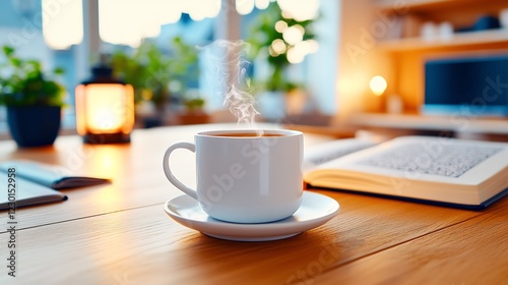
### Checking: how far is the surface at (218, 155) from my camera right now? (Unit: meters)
Estimated at 0.675 meters.

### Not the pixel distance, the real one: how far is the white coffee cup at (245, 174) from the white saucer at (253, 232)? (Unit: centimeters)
About 5.5 centimeters apart.

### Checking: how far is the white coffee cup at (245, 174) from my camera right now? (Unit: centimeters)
It's roughly 66.9 centimeters from the lens.

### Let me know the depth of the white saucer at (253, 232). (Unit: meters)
0.648 meters from the camera.

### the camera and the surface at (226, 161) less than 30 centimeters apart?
no

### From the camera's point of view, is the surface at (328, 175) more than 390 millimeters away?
yes

